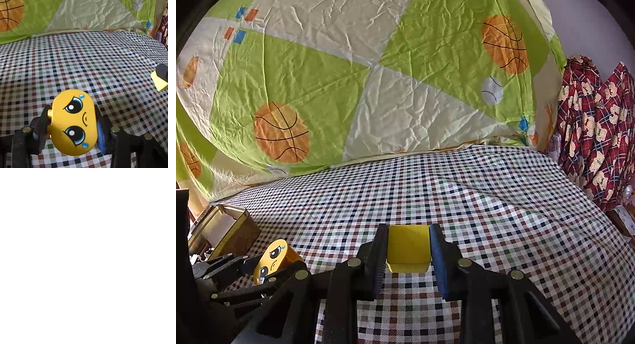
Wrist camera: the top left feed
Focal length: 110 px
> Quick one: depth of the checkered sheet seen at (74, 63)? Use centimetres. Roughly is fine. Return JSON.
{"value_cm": 23}
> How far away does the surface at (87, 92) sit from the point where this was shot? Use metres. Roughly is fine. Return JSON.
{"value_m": 0.18}
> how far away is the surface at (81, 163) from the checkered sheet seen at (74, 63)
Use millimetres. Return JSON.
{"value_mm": 180}
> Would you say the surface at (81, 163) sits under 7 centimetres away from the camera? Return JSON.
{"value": false}
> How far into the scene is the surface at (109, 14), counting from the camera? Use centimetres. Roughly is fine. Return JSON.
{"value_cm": 32}
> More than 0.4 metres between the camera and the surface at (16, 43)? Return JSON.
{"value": false}
